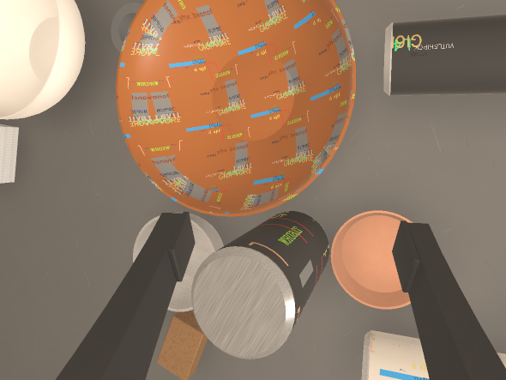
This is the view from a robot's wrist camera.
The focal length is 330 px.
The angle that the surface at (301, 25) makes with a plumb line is 52°.
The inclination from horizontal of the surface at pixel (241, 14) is 36°.
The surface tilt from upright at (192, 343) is 90°.
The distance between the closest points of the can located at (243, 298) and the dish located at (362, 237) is 0.4 cm.
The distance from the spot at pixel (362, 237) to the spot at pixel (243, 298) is 13.1 cm.
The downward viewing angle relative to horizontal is 66°.
